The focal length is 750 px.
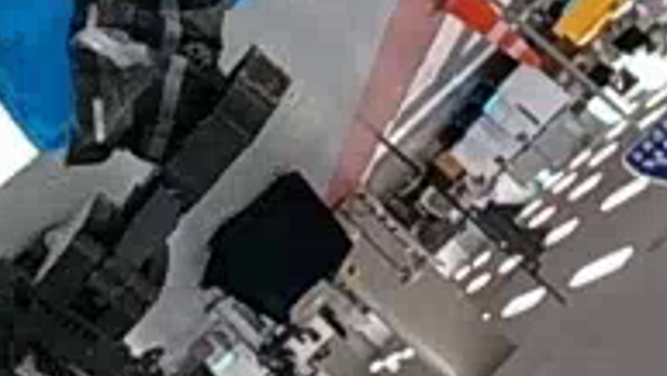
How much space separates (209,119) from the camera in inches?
14.87

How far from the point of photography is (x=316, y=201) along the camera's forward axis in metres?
5.083

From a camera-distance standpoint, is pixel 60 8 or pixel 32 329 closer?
pixel 32 329

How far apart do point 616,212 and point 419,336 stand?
2.325 meters

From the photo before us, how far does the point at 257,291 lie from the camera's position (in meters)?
5.027

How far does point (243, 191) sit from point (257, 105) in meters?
4.478

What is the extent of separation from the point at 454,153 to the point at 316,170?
11.421 ft

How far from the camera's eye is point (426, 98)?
7.134m

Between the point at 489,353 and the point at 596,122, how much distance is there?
141.92 inches

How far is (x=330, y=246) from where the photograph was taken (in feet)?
16.814

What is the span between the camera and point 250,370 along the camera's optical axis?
7.562 m

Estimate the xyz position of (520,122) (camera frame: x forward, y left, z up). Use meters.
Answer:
(8.754, -2.050, 0.714)

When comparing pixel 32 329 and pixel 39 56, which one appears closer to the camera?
pixel 32 329

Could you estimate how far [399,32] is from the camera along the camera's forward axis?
4896mm

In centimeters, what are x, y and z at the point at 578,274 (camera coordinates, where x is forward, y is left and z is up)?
(717.9, -224.7, -81.9)

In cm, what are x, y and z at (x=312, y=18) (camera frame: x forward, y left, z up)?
(356.7, 11.0, 78.0)

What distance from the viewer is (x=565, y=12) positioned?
319.16 inches

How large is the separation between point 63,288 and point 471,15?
475.2cm

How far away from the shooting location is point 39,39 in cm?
52.9

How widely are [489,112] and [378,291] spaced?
254.5 cm
